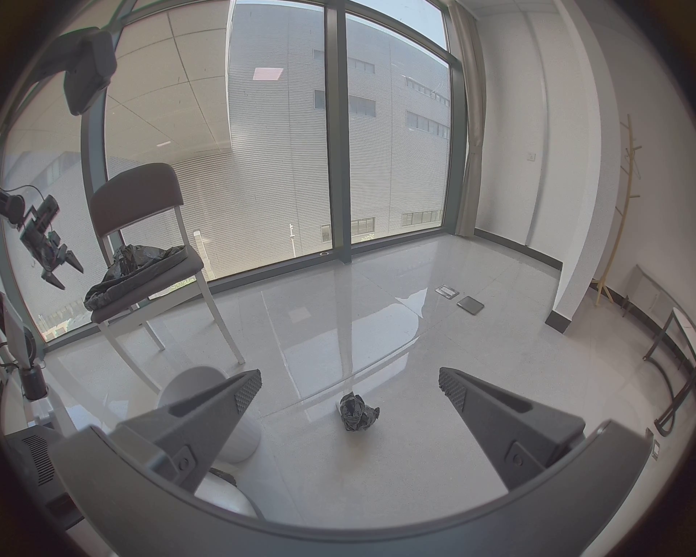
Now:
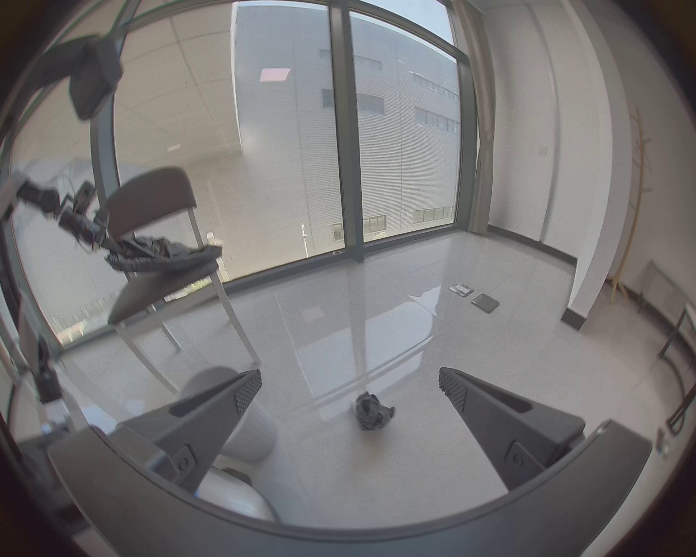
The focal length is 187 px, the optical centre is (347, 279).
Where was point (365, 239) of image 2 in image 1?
[353, 241]
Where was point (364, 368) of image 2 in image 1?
[350, 370]
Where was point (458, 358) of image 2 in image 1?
[444, 359]
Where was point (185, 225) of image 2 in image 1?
[171, 222]
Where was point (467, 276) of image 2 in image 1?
[453, 279]
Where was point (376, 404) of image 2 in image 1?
[361, 405]
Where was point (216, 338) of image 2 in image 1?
[201, 338]
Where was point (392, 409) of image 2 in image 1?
[376, 410]
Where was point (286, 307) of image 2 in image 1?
[272, 307]
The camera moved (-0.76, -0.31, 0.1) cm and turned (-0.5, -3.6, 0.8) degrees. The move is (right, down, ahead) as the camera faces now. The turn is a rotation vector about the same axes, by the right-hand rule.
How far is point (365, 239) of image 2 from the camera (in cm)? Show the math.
In image 1: (353, 241)
Lens distortion: small
With the camera's turn undone = (353, 241) rotated by (0.5, 3.6, -0.8) degrees = (364, 239)
Parallax in x = 364 - 365 = -1 px, too small to triangulate
Depth ≈ 157.2 cm
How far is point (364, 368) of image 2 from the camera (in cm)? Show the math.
In image 1: (350, 370)
Lens distortion: small
With the camera's turn undone = (350, 370) rotated by (0.5, 3.6, -0.8) degrees = (363, 368)
Parallax in x = 363 - 364 = -1 px, too small to triangulate
Depth ≈ 65.8 cm
